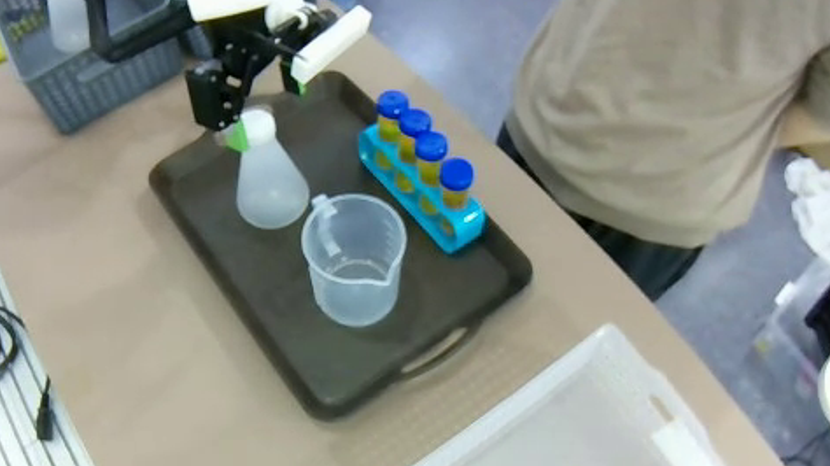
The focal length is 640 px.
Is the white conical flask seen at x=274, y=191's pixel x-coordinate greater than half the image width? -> No
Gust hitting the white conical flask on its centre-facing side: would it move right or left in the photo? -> Left
